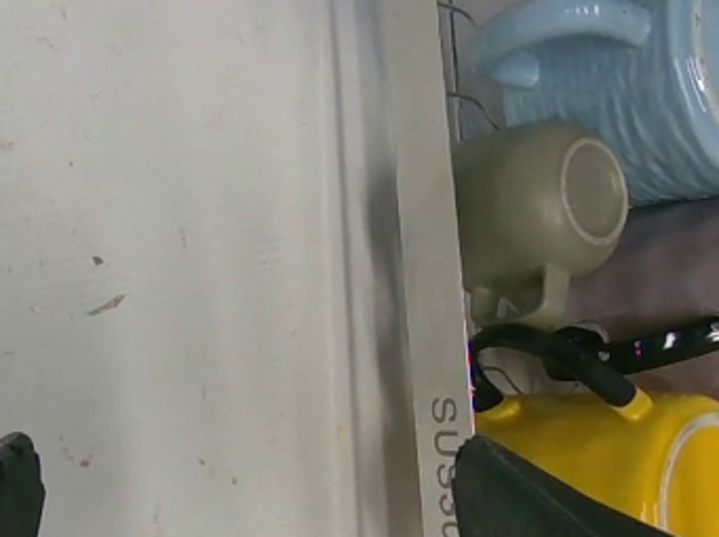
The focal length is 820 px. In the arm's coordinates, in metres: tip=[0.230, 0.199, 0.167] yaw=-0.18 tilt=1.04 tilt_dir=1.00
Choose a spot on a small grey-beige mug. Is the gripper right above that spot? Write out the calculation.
Small grey-beige mug: at (540, 190)
Where the gripper would land: (10, 421)
Offset right in the image ≈ 0.157 m
Offset up in the image ≈ 0.080 m
Image right, in the arm's axes = (cos(yaw), sin(yaw)) = (cos(-0.18), sin(-0.18)) = (0.984, -0.179)
Image up, in the arm's axes = (-sin(yaw), cos(yaw)) = (0.179, 0.984)
Move = offset right × image right + offset up × image up = 0.157 × (0.984, -0.179) + 0.080 × (0.179, 0.984) = (0.169, 0.051) m
Goal = tip + move = (0.230, 0.199) + (0.169, 0.051) = (0.399, 0.250) m
Length of the move = √(0.169² + 0.051²) = 0.177 m
Lined up (within 0.02 m)? 0.177 ≥ 0.02, so no
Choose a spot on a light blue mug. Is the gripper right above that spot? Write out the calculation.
Light blue mug: at (686, 66)
Where the gripper would land: (10, 421)
Offset right in the image ≈ 0.191 m
Offset up in the image ≈ 0.122 m
Image right, in the arm's axes = (cos(yaw), sin(yaw)) = (cos(-0.18), sin(-0.18)) = (0.984, -0.179)
Image up, in the arm's axes = (-sin(yaw), cos(yaw)) = (0.179, 0.984)
Move = offset right × image right + offset up × image up = 0.191 × (0.984, -0.179) + 0.122 × (0.179, 0.984) = (0.210, 0.086) m
Goal = tip + move = (0.230, 0.199) + (0.210, 0.086) = (0.440, 0.285) m
Length of the move = √(0.210² + 0.086²) = 0.227 m
Lined up (within 0.02 m)? 0.227 ≥ 0.02, so no
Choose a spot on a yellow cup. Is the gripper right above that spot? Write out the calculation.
Yellow cup: at (671, 460)
Where the gripper would land: (10, 421)
Offset right in the image ≈ 0.170 m
Offset up in the image ≈ -0.011 m
Image right, in the arm's axes = (cos(yaw), sin(yaw)) = (cos(-0.18), sin(-0.18)) = (0.984, -0.179)
Image up, in the arm's axes = (-sin(yaw), cos(yaw)) = (0.179, 0.984)
Move = offset right × image right + offset up × image up = 0.170 × (0.984, -0.179) + (-0.011) × (0.179, 0.984) = (0.165, -0.041) m
Goal = tip + move = (0.230, 0.199) + (0.165, -0.041) = (0.395, 0.158) m
Length of the move = √(0.165² + (-0.041)²) = 0.170 m
Lined up (within 0.02 m)? 0.170 ≥ 0.02, so no
